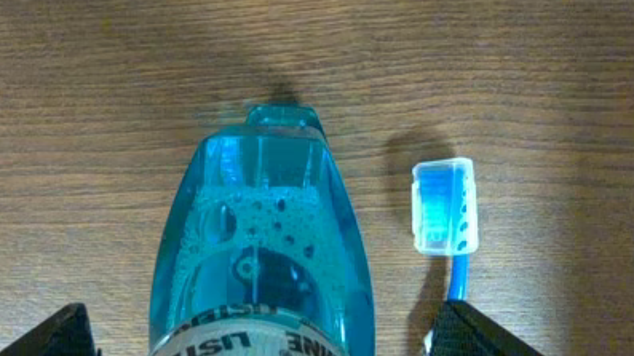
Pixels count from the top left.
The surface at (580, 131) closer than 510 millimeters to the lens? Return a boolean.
True
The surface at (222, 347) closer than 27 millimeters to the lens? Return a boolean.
False
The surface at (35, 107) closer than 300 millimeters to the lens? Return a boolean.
True
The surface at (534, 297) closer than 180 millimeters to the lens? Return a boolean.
False
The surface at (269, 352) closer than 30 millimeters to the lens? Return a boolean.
False
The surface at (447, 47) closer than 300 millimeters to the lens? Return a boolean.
True
